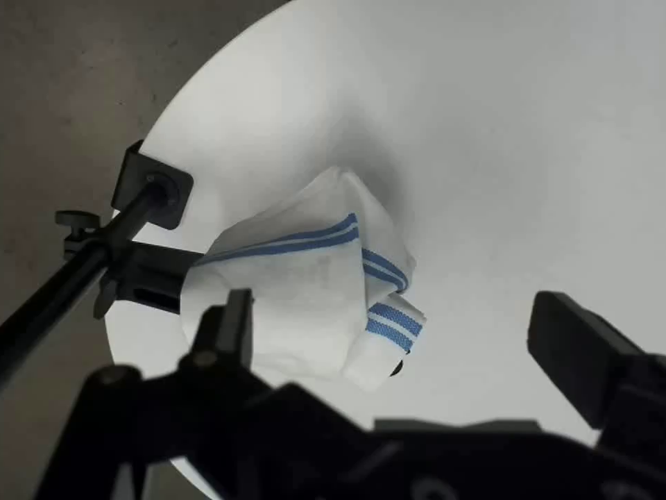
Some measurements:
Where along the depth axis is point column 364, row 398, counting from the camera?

29.7in

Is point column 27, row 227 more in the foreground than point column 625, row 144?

no

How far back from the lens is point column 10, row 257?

60.6in

